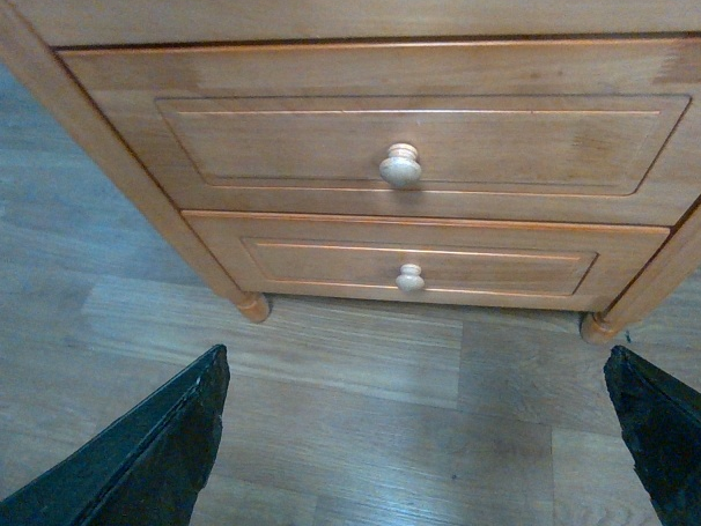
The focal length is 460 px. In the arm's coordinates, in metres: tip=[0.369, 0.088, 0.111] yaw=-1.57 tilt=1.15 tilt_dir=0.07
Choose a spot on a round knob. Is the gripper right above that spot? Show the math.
Round knob: at (399, 168)
Going straight down, the gripper lands: below the picture
Offset right in the picture ≈ -0.005 m
Offset up in the picture ≈ 0.156 m
Picture right, in the arm's axes = (cos(yaw), sin(yaw)) = (cos(-1.57), sin(-1.57)) = (0.001, -1.000)
Picture up, in the arm's axes = (-sin(yaw), cos(yaw)) = (1.000, 0.001)
Move = offset right × picture right + offset up × picture up = -0.005 × (0.001, -1.000) + 0.156 × (1.000, 0.001) = (0.156, 0.005) m
New position = tip + move = (0.369, 0.088) + (0.156, 0.005) = (0.525, 0.093) m
Length of the move = √(0.156² + 0.005²) = 0.156 m
Lined up (within 0.02 m)? 0.156 ≥ 0.02, so no
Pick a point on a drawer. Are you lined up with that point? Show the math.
Drawer: at (469, 263)
Going straight down, the gripper lands: below the picture
Offset right in the picture ≈ 0.043 m
Offset up in the picture ≈ 0.181 m
Picture right, in the arm's axes = (cos(yaw), sin(yaw)) = (cos(-1.57), sin(-1.57)) = (0.001, -1.000)
Picture up, in the arm's axes = (-sin(yaw), cos(yaw)) = (1.000, 0.001)
Move = offset right × picture right + offset up × picture up = 0.043 × (0.001, -1.000) + 0.181 × (1.000, 0.001) = (0.181, -0.043) m
New position = tip + move = (0.369, 0.088) + (0.181, -0.043) = (0.550, 0.045) m
Length of the move = √(0.181² + (-0.043)²) = 0.186 m
Lined up (within 0.02 m)? 0.186 ≥ 0.02, so no
